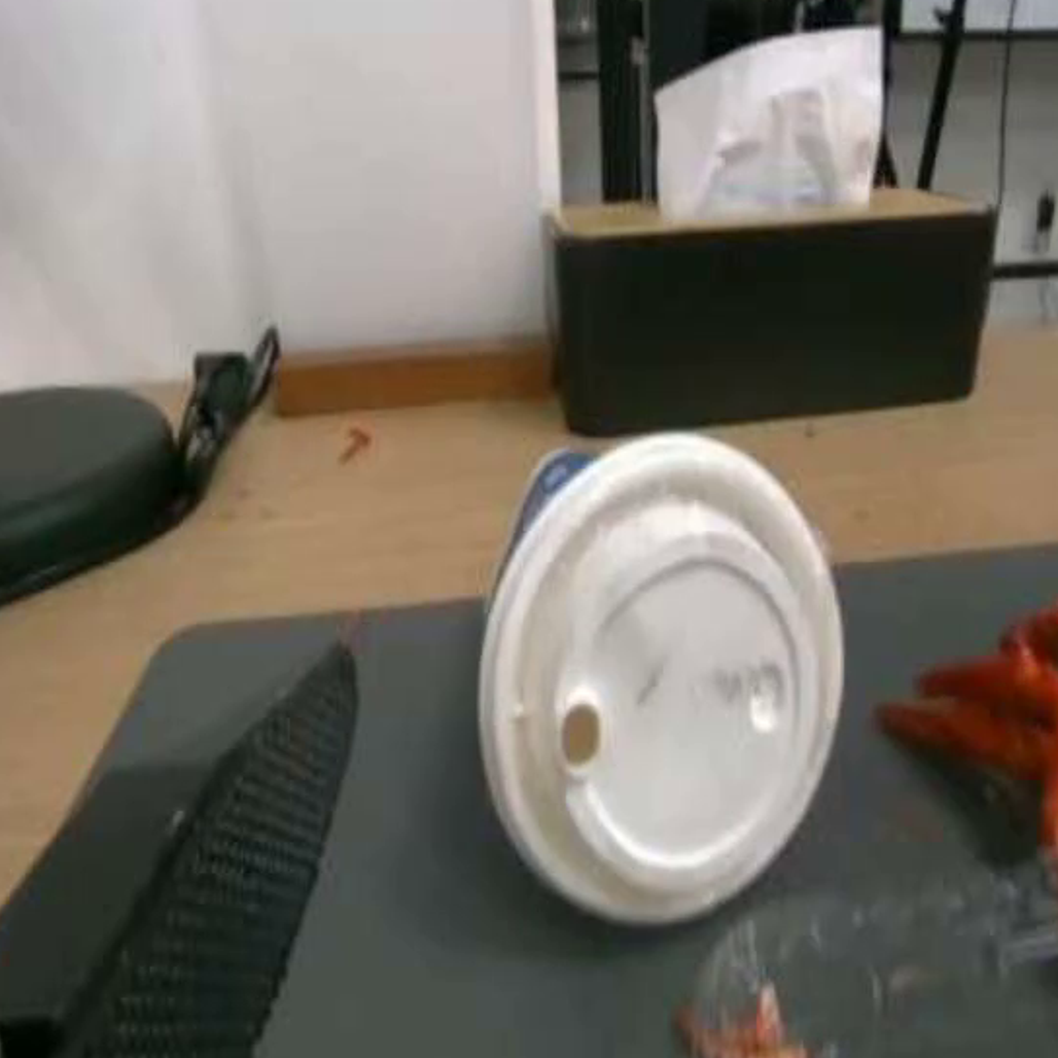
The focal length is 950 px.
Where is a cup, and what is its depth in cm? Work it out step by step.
Pixel: (658, 671)
Opposite edges: (477, 680), (843, 680)
Span in pixels = 843 - 477 = 366 px
Actual span ≈ 8.7 cm
Depth = focal length * actual span / span in pixels = 950 * 8.7 / 366 = 22.6 cm
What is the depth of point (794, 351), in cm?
49.0
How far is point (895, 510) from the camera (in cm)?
41.7
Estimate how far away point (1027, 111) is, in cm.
264.3
